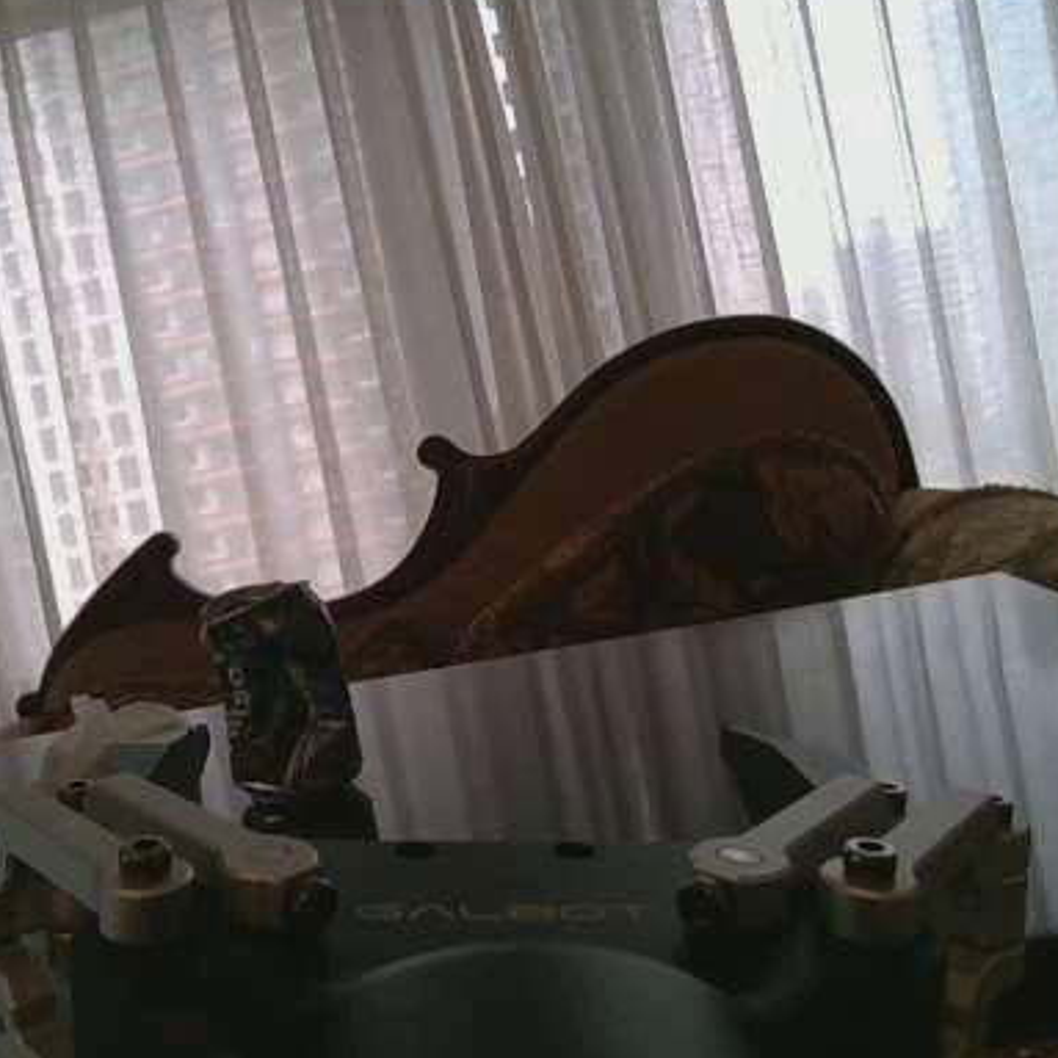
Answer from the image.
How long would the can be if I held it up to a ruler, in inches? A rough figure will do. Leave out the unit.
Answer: 4
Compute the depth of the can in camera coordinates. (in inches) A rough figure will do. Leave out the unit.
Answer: 19
